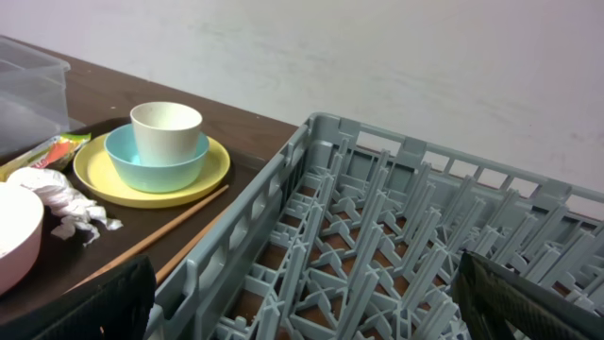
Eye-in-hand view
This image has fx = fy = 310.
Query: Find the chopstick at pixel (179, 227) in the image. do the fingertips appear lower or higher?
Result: Lower
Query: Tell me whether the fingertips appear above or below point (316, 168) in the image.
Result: Below
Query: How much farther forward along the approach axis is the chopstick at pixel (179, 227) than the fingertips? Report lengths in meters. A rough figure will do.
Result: 0.20 meters
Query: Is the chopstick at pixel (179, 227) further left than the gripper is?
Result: Yep
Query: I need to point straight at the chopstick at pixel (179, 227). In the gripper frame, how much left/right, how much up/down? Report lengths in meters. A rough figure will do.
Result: Left by 0.13 meters, down by 0.12 meters
